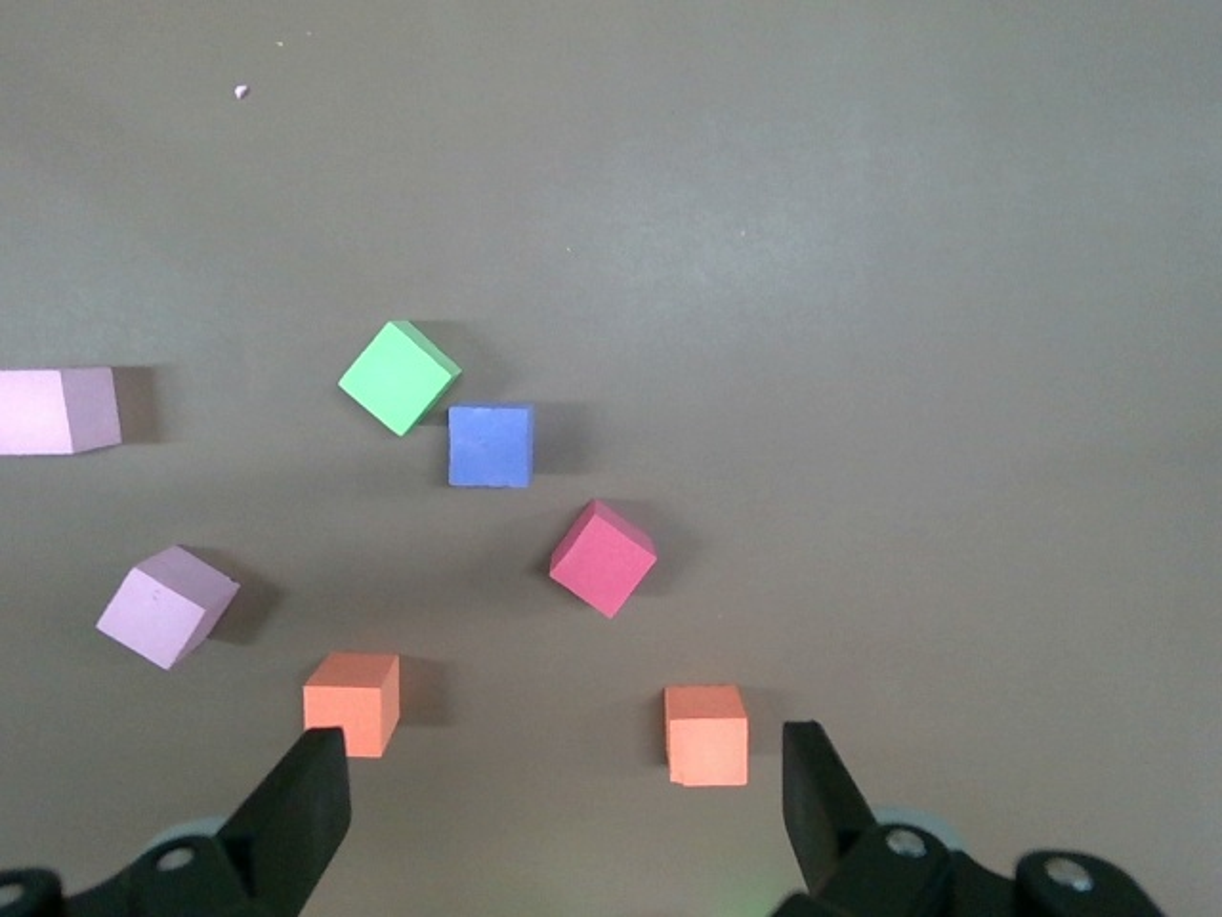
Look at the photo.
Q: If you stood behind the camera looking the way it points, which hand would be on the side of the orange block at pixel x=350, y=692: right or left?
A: Left
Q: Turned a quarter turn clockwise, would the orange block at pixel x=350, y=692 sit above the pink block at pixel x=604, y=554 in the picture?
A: Yes
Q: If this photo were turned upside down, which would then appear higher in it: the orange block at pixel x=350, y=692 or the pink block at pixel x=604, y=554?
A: The orange block
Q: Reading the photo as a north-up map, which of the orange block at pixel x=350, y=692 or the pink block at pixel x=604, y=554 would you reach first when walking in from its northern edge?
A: The pink block
